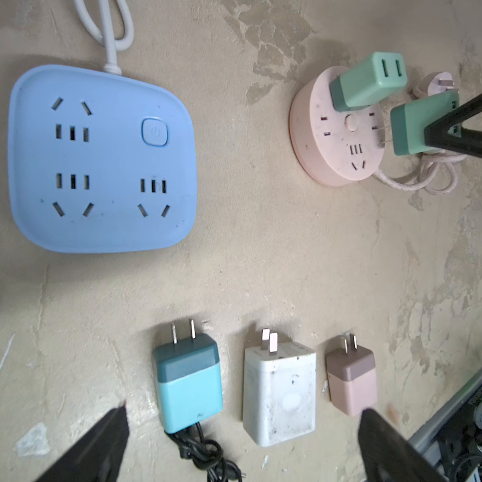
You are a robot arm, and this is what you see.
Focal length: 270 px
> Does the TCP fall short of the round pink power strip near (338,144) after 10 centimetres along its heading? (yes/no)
Yes.
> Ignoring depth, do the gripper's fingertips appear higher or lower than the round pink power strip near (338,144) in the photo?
Lower.
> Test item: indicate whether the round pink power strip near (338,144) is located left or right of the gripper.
Right.
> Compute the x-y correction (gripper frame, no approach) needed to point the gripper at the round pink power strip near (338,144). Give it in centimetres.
8.4 centimetres right / 4.5 centimetres up.
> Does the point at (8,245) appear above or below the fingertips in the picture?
Above.
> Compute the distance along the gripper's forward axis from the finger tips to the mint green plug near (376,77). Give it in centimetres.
19.0 centimetres.
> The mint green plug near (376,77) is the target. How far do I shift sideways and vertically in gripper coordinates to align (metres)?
0.107 metres right / 0.096 metres up.
